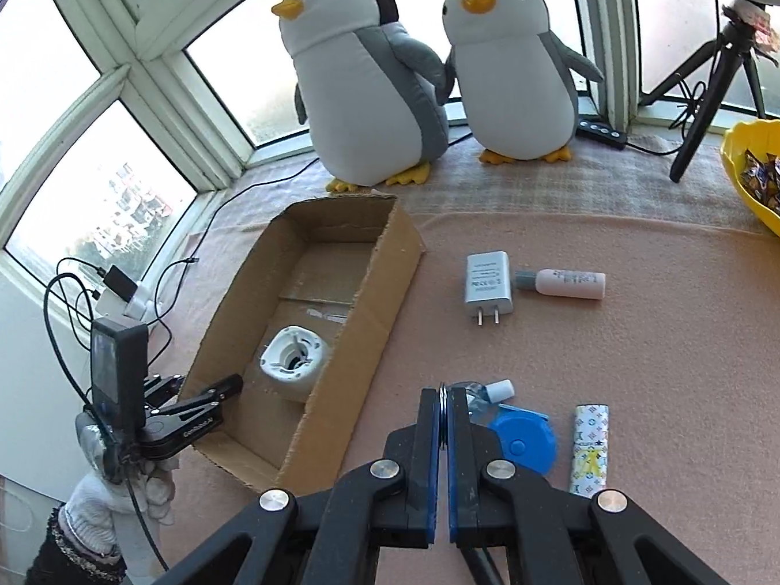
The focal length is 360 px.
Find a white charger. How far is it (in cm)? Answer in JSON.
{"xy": [487, 287], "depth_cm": 27.3}
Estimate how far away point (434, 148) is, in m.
0.388
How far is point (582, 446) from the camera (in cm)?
20.4
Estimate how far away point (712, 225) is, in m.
0.262
